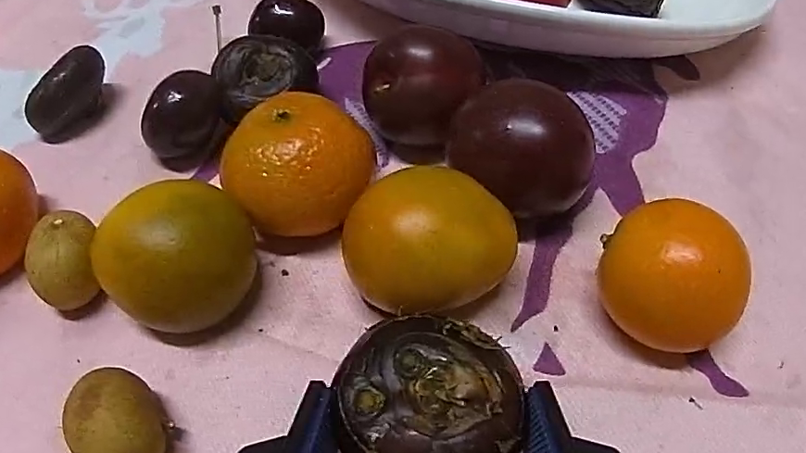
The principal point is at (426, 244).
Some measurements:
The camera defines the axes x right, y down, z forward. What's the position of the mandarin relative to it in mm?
[-33, -22, 138]
